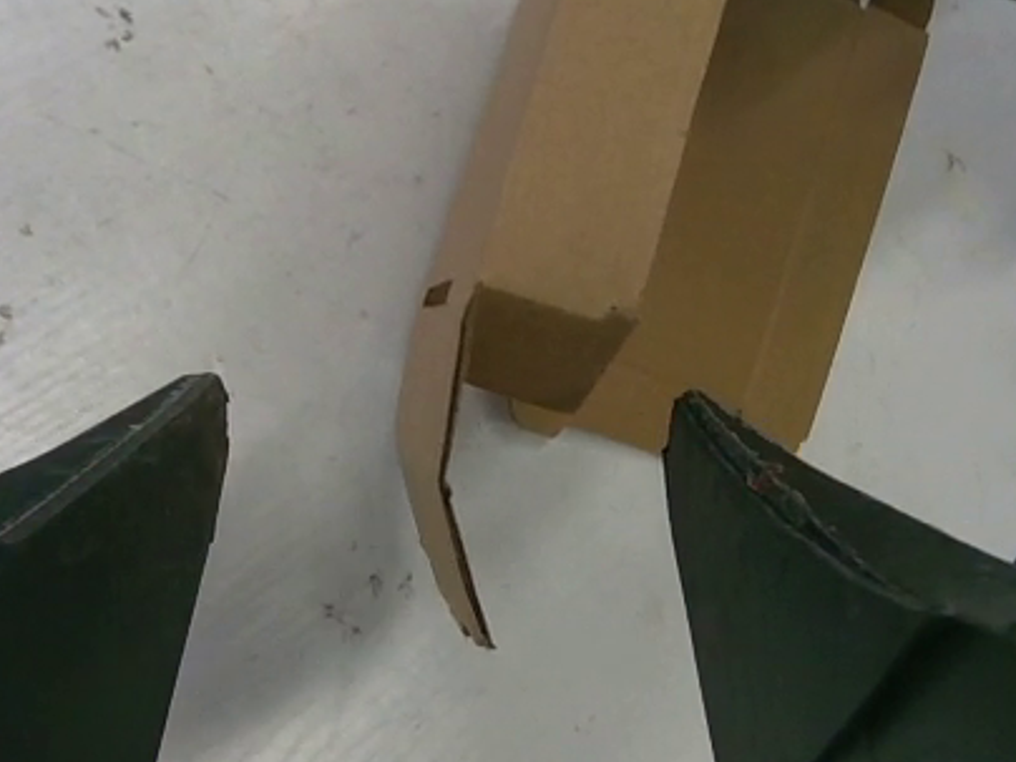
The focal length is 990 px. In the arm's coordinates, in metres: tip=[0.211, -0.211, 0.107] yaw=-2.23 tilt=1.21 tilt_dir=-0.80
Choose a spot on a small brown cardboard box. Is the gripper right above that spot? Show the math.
Small brown cardboard box: at (607, 167)
Going straight down, the gripper lands at: (319, 473)
Gap right in the image ~ 0.019 m
Gap up in the image ~ 0.034 m
Image right, in the arm's axes = (cos(yaw), sin(yaw)) = (cos(-2.23), sin(-2.23)) = (-0.612, -0.790)
Image up, in the arm's axes = (-sin(yaw), cos(yaw)) = (0.790, -0.612)
Move = gap right * image right + gap up * image up = 0.019 * (-0.612, -0.790) + 0.034 * (0.790, -0.612) = (0.015, -0.036) m
Goal = tip + move = (0.211, -0.211) + (0.015, -0.036) = (0.226, -0.247) m
Length of the move = sqrt(0.015**2 + (-0.036)**2) = 0.039 m
Lined up (within 0.02 m)? 0.039 >= 0.02, so no
